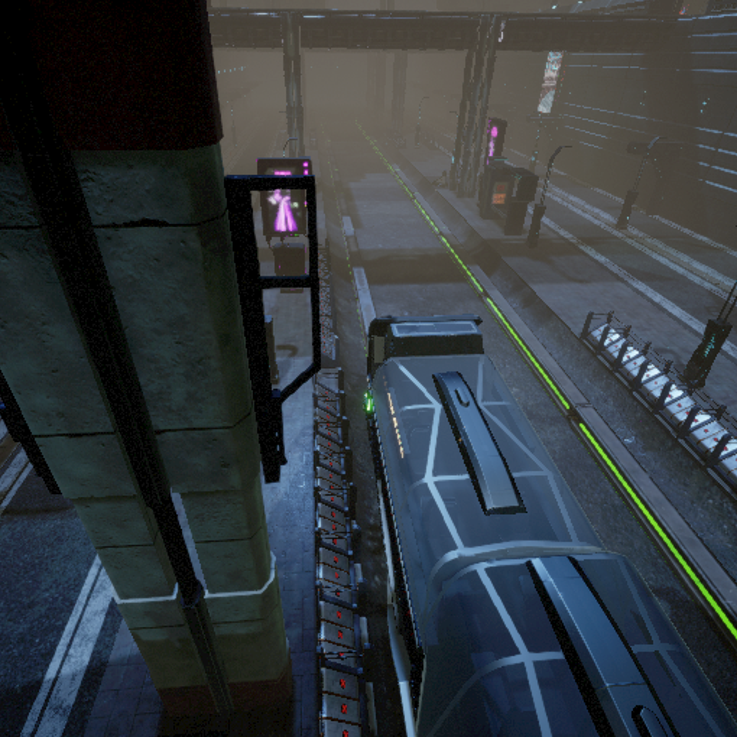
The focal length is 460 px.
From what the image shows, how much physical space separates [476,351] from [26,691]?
35.5 ft

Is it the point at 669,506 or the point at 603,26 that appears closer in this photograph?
the point at 669,506

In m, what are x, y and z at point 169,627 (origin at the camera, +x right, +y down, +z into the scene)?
(-2.80, 3.64, 6.43)

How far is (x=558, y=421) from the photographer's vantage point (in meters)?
16.8

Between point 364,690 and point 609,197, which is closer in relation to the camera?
point 364,690

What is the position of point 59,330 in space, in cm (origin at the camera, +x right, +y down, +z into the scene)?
(-258, -32, 375)

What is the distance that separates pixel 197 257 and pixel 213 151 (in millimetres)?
788

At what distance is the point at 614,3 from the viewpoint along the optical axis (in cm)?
3953

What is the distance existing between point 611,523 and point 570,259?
1819cm

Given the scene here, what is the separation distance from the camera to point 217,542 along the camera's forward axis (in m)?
5.57

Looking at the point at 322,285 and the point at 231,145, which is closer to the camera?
the point at 322,285

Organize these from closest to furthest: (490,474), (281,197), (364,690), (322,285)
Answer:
(490,474)
(364,690)
(281,197)
(322,285)

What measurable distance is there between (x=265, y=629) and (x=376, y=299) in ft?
63.8

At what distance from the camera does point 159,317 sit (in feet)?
12.4

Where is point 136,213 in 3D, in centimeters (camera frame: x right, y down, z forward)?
(-170, -114, 331)

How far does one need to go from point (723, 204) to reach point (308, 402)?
30.4 m

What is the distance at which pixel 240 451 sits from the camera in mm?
4769

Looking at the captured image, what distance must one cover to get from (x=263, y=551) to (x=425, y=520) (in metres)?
3.19

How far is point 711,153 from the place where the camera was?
30247 mm

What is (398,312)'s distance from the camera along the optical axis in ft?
76.7

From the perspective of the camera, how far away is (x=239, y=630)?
6.65m

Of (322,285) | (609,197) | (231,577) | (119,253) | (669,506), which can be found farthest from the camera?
(609,197)

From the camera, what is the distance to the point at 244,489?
203 inches
